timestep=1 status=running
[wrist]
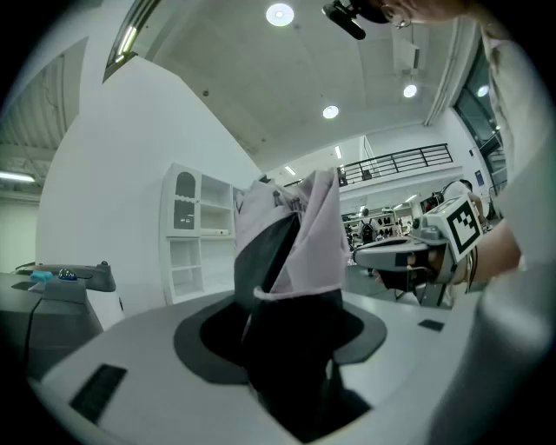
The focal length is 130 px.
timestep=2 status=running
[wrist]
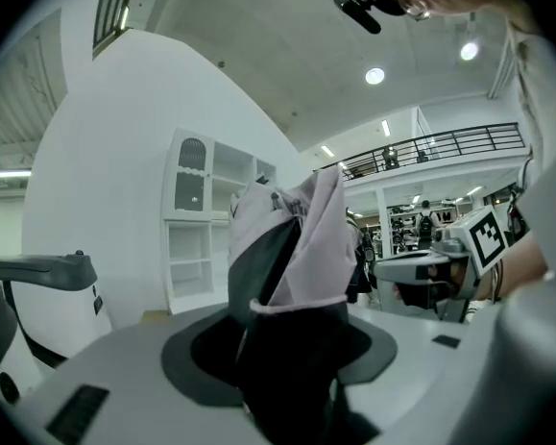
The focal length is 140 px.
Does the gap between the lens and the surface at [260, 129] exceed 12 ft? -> no
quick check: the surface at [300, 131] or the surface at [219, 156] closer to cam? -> surface at [219, 156]
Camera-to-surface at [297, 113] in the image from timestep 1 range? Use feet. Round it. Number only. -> 12
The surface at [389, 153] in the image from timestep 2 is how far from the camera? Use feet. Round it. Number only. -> 11
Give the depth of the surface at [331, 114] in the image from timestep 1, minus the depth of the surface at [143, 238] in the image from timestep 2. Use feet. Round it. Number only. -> 8
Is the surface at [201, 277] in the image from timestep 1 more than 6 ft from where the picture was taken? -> no
